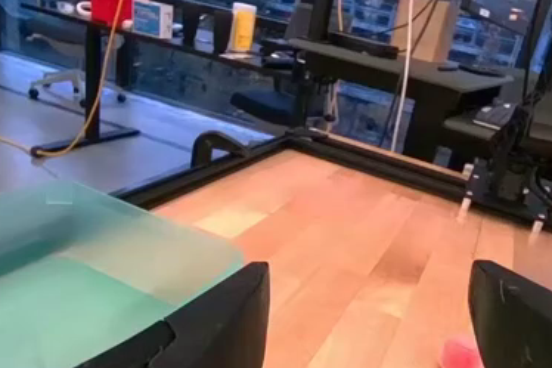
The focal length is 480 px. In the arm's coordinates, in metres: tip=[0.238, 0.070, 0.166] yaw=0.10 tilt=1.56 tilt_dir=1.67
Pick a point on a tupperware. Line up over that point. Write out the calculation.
Tupperware: pixel (11, 287)
Going straight down, the gripper lands: below the picture
Gap right in the picture: about -0.209 m
Gap up in the picture: about 0.212 m
Picture right, in the arm's axes = (cos(yaw), sin(yaw)) = (cos(0.10), sin(0.10)) = (0.995, 0.100)
Picture up, in the arm's axes = (-sin(yaw), cos(yaw)) = (-0.100, 0.995)
Move = gap right * picture right + gap up * picture up = -0.209 * (0.995, 0.100) + 0.212 * (-0.100, 0.995) = (-0.229, 0.190) m
Target = tip + move = (0.238, 0.070) + (-0.229, 0.190) = (0.009, 0.260) m
Length of the move = sqrt((-0.229)^2 + 0.190^2) = 0.298 m
Lined up before the move (within 0.02 m)? 0.298 >= 0.02, so no
